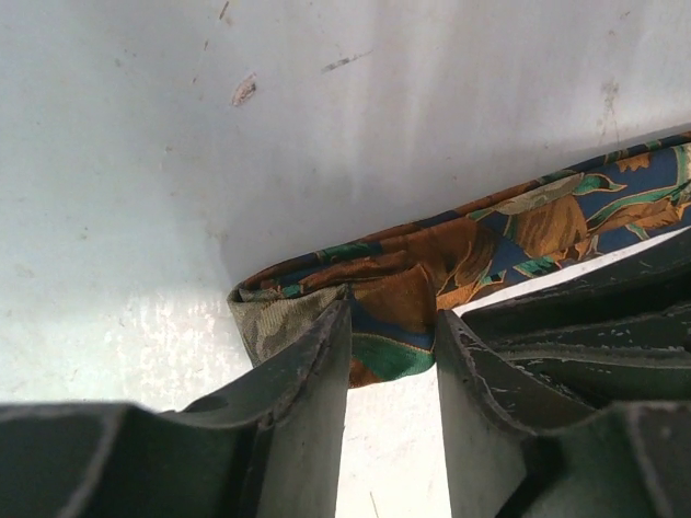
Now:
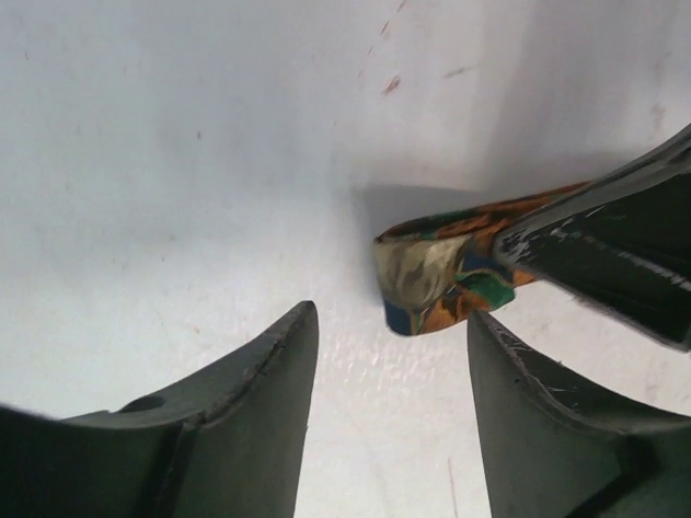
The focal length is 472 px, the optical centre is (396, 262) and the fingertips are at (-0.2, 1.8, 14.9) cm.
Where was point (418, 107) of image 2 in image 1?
[289, 116]
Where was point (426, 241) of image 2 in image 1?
[285, 300]
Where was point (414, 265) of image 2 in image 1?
[273, 328]
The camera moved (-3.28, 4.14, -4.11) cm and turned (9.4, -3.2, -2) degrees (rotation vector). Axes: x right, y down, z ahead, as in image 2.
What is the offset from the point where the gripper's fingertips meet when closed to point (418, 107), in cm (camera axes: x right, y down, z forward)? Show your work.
Same point in image 1: (289, 116)
Lens distortion: small
With the camera's turn undone = (289, 116) rotated by (-9.4, 3.2, 2) degrees = (323, 196)
Shift in x = 323 - 418 = -95 px
Pixels from centre = 323 - 396 = -73 px
Depth = (focal length * move right - pixels from centre * move ahead) / shift = (472 * (-3.28) - (-73) * (-4.11)) / (-95) = (-1548.16 - 300.03) / (-95) = -1848.19 / (-95) = 19.5 cm
Right of the camera = (x - centre x) * depth / focal length = (418 - 396) * 19.5 / 472 = 0.9 cm
Down from the camera = (y - centre y) * depth / focal length = (107 - 262) * 19.5 / 472 = -6.4 cm
Offset = (right, down, depth) - fingertips = (0.9, -6.4, 19.5) - (-0.2, 1.8, 14.9) = (1.1, -8.2, 4.6) cm
Between the fingers? no
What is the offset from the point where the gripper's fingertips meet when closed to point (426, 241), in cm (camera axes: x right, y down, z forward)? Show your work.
Same point in image 1: (285, 300)
Lens distortion: small
With the camera's turn undone = (285, 300) rotated by (-9.4, 3.2, 2) degrees = (307, 375)
Shift in y = 375 - 241 = 134 px
Pixels from centre = 375 - 262 = 113 px
Depth = (focal length * move down - pixels from centre * move ahead) / shift = (472 * 4.14 - 113 * (-4.11)) / 134 = (1954.08 - (-464.43)) / 134 = 2418.51 / 134 = 18.0 cm
Right of the camera = (x - centre x) * depth / focal length = (426 - 396) * 18.0 / 472 = 1.1 cm
Down from the camera = (y - centre y) * depth / focal length = (241 - 262) * 18.0 / 472 = -0.8 cm
Offset = (right, down, depth) - fingertips = (1.1, -0.8, 18.0) - (-0.2, 1.8, 14.9) = (1.3, -2.6, 3.1) cm
Between the fingers? no
